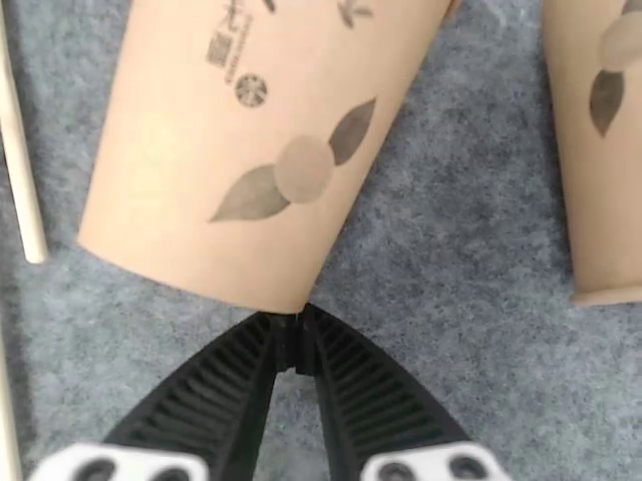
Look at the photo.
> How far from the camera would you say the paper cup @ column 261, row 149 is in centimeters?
8.7 centimetres
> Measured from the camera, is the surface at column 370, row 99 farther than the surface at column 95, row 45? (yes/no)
no
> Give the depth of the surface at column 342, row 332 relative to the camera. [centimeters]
11.3 centimetres
